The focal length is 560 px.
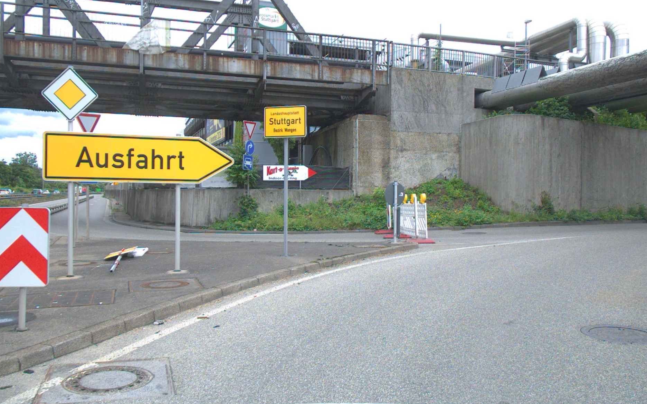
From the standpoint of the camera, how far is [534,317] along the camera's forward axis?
23.1ft

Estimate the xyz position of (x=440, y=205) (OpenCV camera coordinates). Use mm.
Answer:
(4831, 135, 22959)

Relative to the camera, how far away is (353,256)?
11.8 metres

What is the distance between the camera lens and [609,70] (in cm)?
1976

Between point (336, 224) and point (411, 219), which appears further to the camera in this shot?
point (336, 224)

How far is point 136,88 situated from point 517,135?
16.6m

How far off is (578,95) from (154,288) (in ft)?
70.7

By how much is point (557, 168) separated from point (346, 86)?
10.0 m

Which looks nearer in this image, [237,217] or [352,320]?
[352,320]

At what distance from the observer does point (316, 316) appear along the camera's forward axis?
23.2 feet

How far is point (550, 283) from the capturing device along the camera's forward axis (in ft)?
30.5

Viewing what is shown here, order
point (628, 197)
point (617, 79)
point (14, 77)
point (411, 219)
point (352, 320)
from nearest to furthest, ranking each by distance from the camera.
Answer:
point (352, 320)
point (411, 219)
point (617, 79)
point (14, 77)
point (628, 197)

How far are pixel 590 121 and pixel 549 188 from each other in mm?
3609

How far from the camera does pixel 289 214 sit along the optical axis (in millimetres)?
23055

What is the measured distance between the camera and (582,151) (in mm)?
24069

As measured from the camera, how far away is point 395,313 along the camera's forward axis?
714cm

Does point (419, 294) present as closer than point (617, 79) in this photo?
Yes

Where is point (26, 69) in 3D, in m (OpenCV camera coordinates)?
(-11.91, -5.07, 22.41)

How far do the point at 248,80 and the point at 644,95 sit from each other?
17.0 metres

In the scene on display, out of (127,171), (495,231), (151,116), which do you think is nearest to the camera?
(127,171)

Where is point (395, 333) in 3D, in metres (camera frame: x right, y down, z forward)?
(0.81, 1.41, 6.30)

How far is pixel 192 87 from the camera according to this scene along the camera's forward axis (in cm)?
2743

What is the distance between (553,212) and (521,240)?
8530 millimetres
